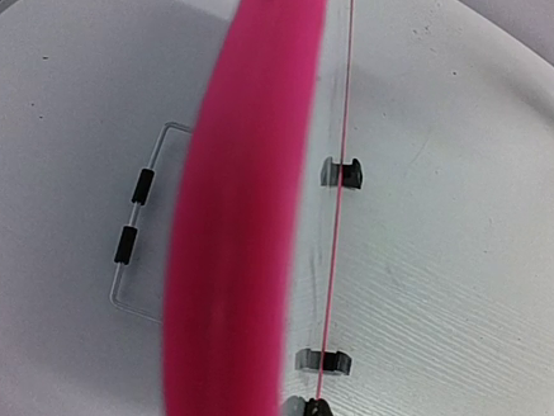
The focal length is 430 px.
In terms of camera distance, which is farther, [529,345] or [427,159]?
[427,159]

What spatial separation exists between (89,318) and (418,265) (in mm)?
262

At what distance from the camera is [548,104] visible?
1.698 ft

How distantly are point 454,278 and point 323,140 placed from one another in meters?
0.169

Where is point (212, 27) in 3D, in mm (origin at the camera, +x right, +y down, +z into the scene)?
(-68, -186, 416)

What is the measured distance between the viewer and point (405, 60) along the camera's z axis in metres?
0.468

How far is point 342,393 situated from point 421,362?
71mm

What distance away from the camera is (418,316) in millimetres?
329

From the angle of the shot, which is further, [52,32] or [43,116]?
[52,32]

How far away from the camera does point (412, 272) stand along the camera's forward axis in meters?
0.346

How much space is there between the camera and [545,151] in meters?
0.467

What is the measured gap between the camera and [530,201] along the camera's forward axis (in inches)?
16.52

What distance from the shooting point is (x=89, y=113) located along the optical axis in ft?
1.113

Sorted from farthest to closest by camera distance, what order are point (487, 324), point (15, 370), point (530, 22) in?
point (530, 22)
point (487, 324)
point (15, 370)

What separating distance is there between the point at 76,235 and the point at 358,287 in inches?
8.53

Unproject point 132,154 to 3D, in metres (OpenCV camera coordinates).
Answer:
(-0.116, -0.043, 0.332)

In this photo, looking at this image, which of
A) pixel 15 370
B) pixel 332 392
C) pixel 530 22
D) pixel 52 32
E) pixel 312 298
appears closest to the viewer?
pixel 15 370

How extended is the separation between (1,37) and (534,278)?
58.8 cm

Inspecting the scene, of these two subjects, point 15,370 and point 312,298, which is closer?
point 15,370

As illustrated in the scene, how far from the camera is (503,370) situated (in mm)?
323

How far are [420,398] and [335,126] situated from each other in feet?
0.822

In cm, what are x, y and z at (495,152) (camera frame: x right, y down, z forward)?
(24.4, -6.1, 43.8)

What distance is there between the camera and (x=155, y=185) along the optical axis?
1.067 ft
